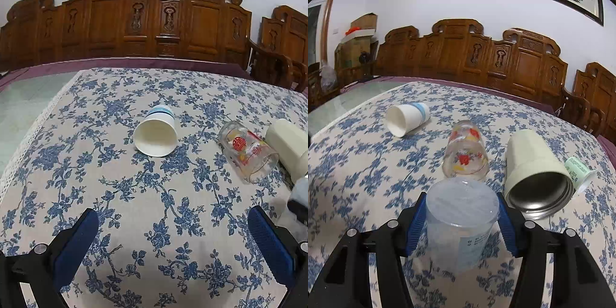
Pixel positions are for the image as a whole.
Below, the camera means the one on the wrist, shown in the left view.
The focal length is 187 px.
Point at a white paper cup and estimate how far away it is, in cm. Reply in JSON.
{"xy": [156, 134], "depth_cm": 29.5}
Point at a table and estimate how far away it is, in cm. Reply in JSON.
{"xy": [113, 193], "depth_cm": 25.2}
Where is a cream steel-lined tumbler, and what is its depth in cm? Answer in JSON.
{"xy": [298, 147], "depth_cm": 27.0}
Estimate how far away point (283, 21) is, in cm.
101.3
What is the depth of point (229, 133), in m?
0.311
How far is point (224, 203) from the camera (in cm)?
25.9
